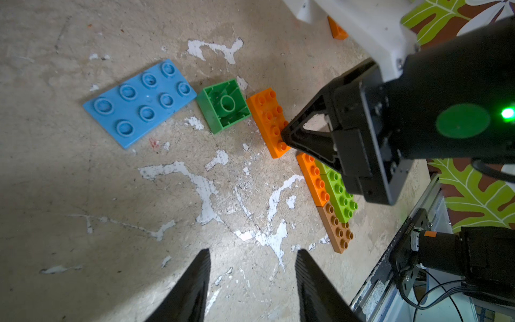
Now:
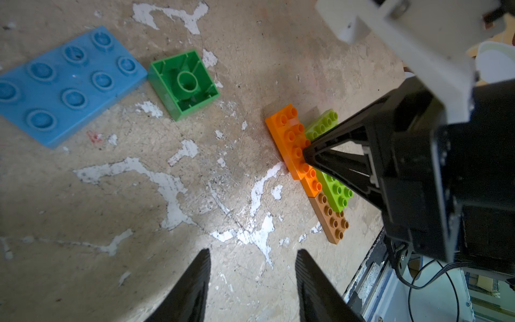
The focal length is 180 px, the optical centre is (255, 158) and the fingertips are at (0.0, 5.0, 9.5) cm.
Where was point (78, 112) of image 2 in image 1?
[148, 123]
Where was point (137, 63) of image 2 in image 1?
[190, 87]
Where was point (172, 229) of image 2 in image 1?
[204, 224]
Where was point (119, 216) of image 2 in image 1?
[166, 208]
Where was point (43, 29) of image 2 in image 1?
[127, 60]
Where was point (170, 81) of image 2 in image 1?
[213, 102]
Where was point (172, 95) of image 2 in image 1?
[216, 113]
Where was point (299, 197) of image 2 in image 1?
[310, 209]
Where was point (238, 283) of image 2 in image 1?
[255, 280]
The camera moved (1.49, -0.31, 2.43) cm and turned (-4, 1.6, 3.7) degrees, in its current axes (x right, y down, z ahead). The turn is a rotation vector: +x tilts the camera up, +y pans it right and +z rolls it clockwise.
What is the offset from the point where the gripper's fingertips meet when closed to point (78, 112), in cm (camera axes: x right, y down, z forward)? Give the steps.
In image 1: (148, 123)
Lens distortion: small
Without the rotation = (148, 123) rotated by (4, -1.6, -3.7) degrees = (137, 116)
Parallax in x = 137 - 78 = 59 px
Pixels from centre = 137 - 255 = -118 px
Depth = (focal length * move right - pixels from centre * move ahead) / parallax = (180 * 1.49 - (-118) * 2.43) / 59 = (268.2 - (-286.74)) / 59 = 554.94 / 59 = 9.4 cm
Right of the camera = (x - centre x) * depth / focal length = (78 - 255) * 9.4 / 180 = -9.2 cm
Down from the camera = (y - centre y) * depth / focal length = (112 - 158) * 9.4 / 180 = -2.4 cm
Offset = (right, down, depth) - fingertips = (-9.2, -2.4, 9.4) - (0.0, 5.0, 9.5) = (-9.2, -7.4, -0.1) cm
Between the fingers? no
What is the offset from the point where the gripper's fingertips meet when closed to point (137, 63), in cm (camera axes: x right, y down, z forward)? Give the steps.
In image 1: (190, 87)
Lens distortion: small
Without the rotation = (190, 87) rotated by (4, -1.6, -3.7) degrees = (177, 76)
Parallax in x = 177 - 137 = 40 px
Pixels from centre = 177 - 255 = -78 px
Depth = (focal length * move right - pixels from centre * move ahead) / parallax = (180 * 1.49 - (-78) * 2.43) / 40 = (268.2 - (-189.54)) / 40 = 457.74 / 40 = 11.4 cm
Right of the camera ≈ -7.4 cm
Down from the camera ≈ -5.6 cm
Offset = (right, down, depth) - fingertips = (-7.4, -5.6, 11.4) - (0.0, 5.0, 9.5) = (-7.4, -10.6, 1.9) cm
Between the fingers? no
